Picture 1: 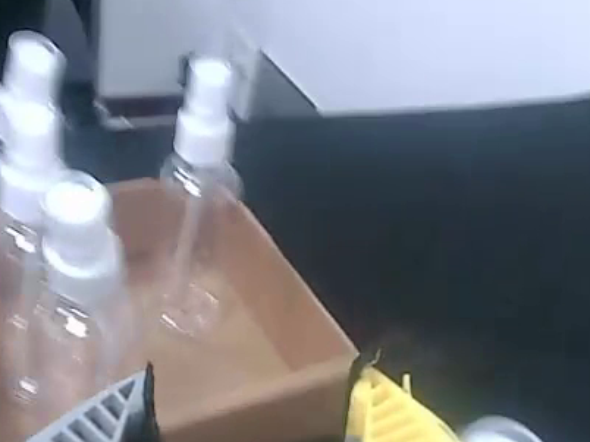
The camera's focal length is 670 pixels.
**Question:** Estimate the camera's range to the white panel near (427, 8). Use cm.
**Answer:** approx. 102.2 centimetres

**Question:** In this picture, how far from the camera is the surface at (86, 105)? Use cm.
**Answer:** approx. 80.9 centimetres

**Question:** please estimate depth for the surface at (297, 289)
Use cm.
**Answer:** approx. 32.2 centimetres

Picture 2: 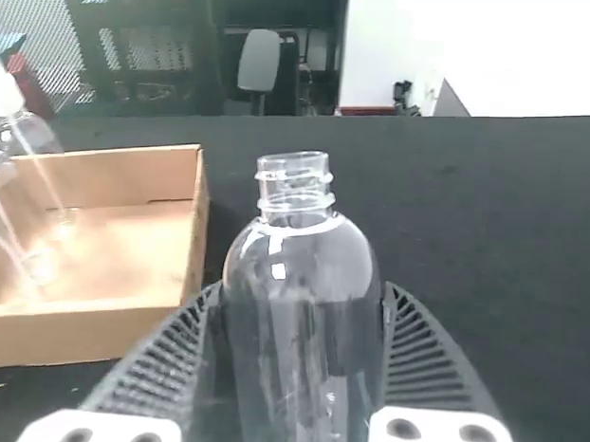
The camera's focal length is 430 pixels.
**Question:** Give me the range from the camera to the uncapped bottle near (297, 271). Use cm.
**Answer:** approx. 10.4 centimetres

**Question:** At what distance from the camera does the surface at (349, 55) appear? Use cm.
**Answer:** approx. 170.2 centimetres

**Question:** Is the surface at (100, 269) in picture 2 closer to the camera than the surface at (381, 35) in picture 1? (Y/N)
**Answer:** Y

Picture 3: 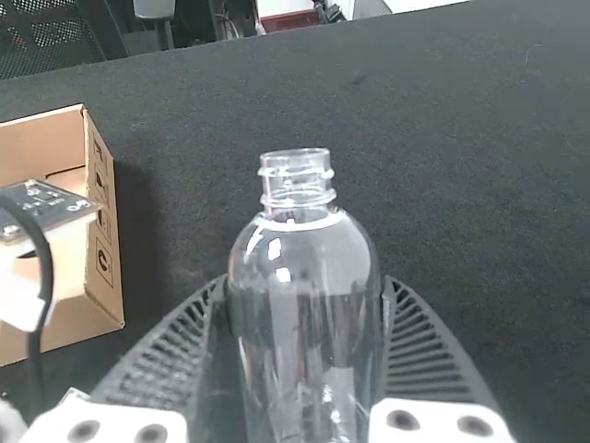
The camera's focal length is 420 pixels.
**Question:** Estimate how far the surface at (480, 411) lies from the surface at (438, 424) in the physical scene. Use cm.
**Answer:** approx. 1.0 centimetres

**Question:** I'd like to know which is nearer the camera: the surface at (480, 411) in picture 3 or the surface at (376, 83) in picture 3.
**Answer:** the surface at (480, 411) in picture 3

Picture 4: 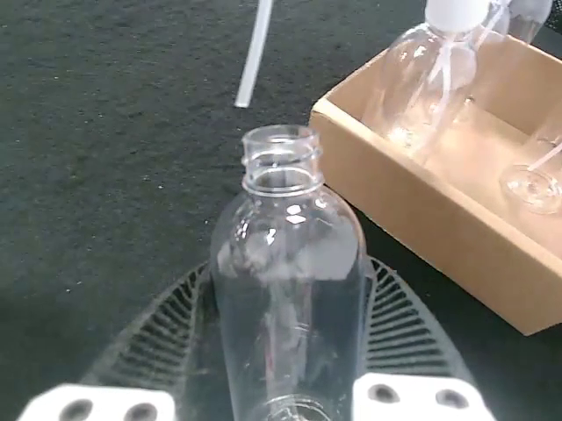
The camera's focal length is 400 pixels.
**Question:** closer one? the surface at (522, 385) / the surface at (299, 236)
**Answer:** the surface at (299, 236)

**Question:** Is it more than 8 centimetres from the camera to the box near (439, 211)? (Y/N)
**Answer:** Y

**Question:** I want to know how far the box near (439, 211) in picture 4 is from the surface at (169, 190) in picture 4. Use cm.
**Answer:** approx. 14.4 centimetres

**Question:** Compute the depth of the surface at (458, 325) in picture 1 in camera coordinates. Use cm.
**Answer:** approx. 40.7 centimetres

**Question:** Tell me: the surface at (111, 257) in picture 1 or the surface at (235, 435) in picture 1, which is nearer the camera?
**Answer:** the surface at (111, 257) in picture 1

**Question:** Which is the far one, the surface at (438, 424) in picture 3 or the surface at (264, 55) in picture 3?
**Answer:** the surface at (264, 55) in picture 3

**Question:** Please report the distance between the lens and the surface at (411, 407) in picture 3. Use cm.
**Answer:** approx. 7.7 centimetres

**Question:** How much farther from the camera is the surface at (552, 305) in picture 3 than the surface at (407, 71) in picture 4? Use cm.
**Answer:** 4.8 centimetres

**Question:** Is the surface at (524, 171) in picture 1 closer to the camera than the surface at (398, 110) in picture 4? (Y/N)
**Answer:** N

